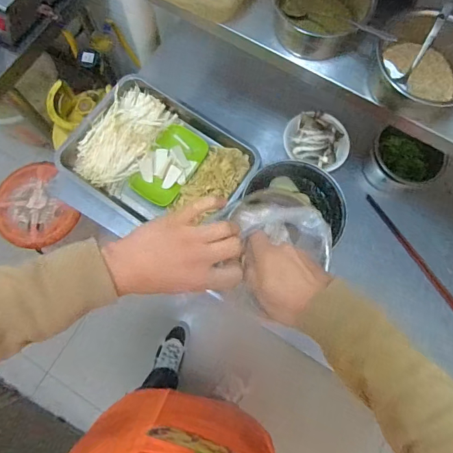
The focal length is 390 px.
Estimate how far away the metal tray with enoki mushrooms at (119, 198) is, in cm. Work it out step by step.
Opposite edges: (93, 109), (234, 202)
Physical size ≈ 39.4 cm
Size in the image = √((234 − 93)² + (202 − 109)²) = 169 px
Distance from the camera = focal length × physical size / size in the image = 390 × 39.4 / 169 = 90.9 cm
